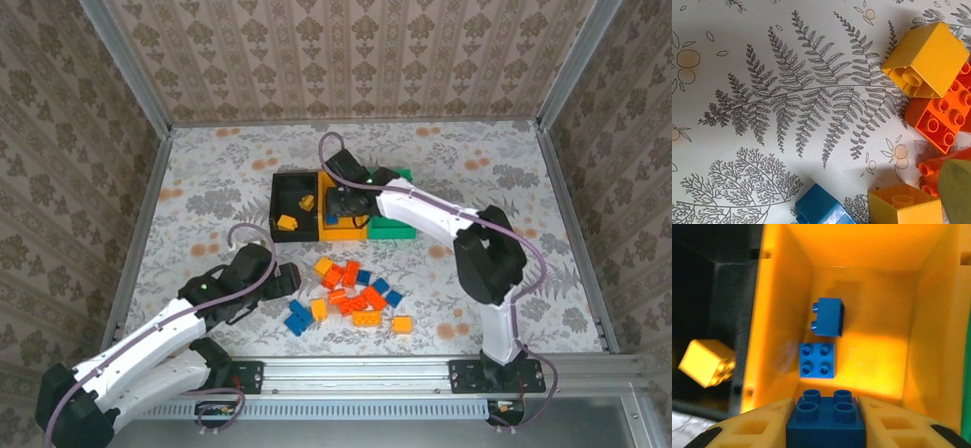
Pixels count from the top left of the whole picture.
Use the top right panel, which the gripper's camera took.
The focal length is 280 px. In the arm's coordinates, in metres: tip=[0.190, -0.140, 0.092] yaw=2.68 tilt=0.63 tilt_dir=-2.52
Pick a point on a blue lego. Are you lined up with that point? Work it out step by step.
Blue lego: at (831, 219)
Where the gripper would land if it went straight down: (752, 141)
Error right in the picture ≈ 0.036 m
Error up in the picture ≈ -0.039 m
Picture right, in the arm's axes = (cos(yaw), sin(yaw)) = (cos(2.68), sin(2.68)) = (-0.895, 0.445)
Picture up, in the arm's axes = (-sin(yaw), cos(yaw)) = (-0.445, -0.895)
Move = error right × picture right + error up × picture up = 0.036 × (-0.895, 0.445) + (-0.039) × (-0.445, -0.895) = (-0.015, 0.051) m
Goal = tip + move = (0.190, -0.140) + (-0.015, 0.051) = (0.175, -0.089) m
Length of the move = √((-0.015)² + 0.051²) = 0.053 m
Lined up (within 0.02 m)? 0.053 ≥ 0.02, so no
